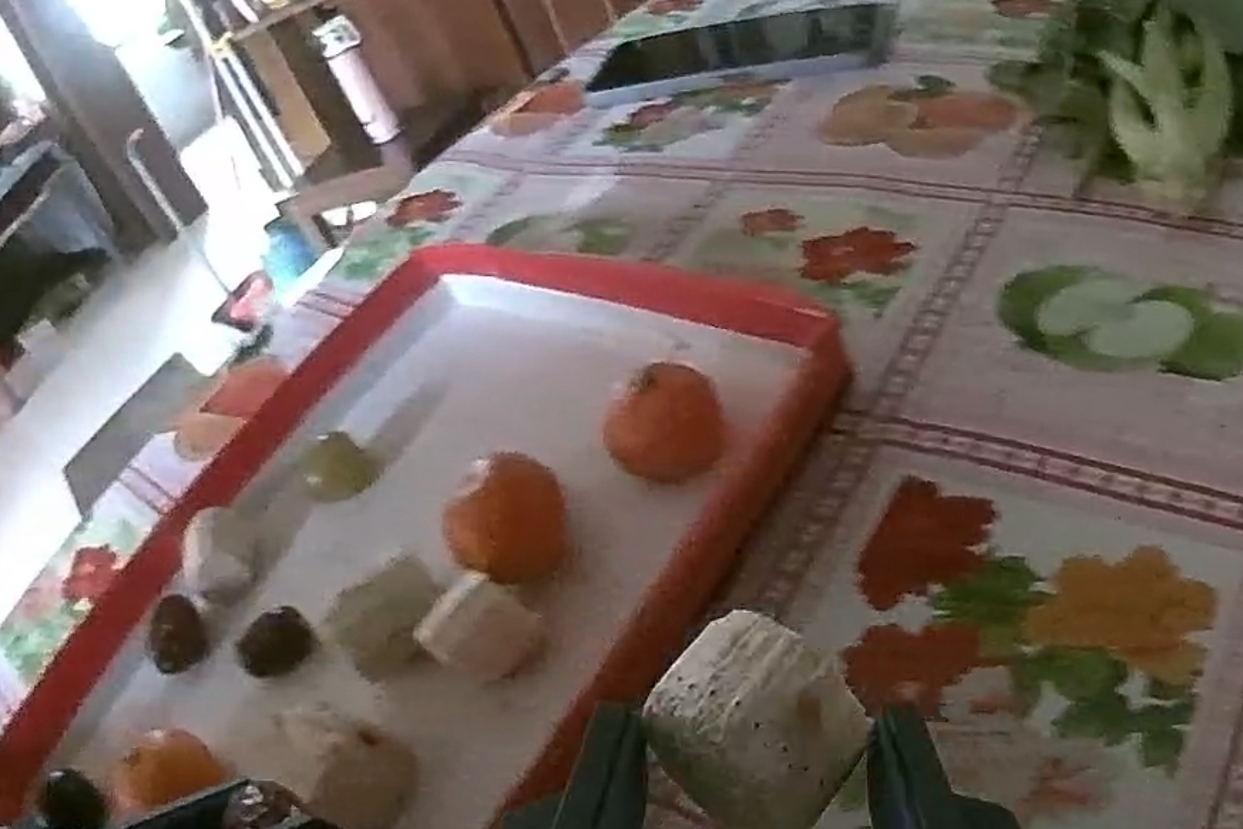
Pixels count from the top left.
Is the white chunk at <479, 624> over 1 cm across? (Y/N)
Y
The red-rimmed tray at <470, 353> is fixed. To meet it, should the white chunk at <479, 624> go farther from the camera or closer to the camera? Reply with one of those two words.
farther
So to get the white chunk at <479, 624> to the pale fruit chunk at <755, 721>, are we moving it closer to the camera or farther from the camera?
closer
